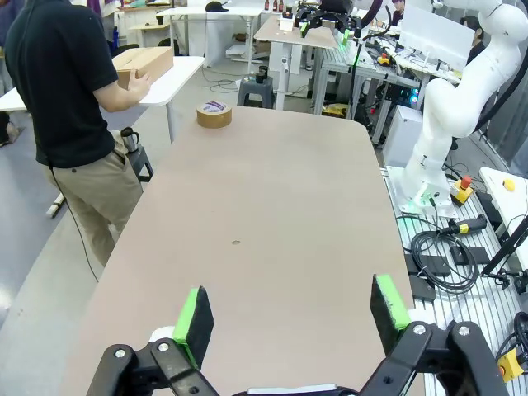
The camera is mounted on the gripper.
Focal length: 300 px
* **width of the tape roll in scene:** 10.4 centimetres
* **the cardboard box at pixel <154, 61> camera range:** 113.6 centimetres
* **spatial distance the cardboard box at pixel <154, 61> to the tape roll at pixel <213, 115>:** 54.0 centimetres
* **viewer distance to the tape roll:** 86.4 centimetres
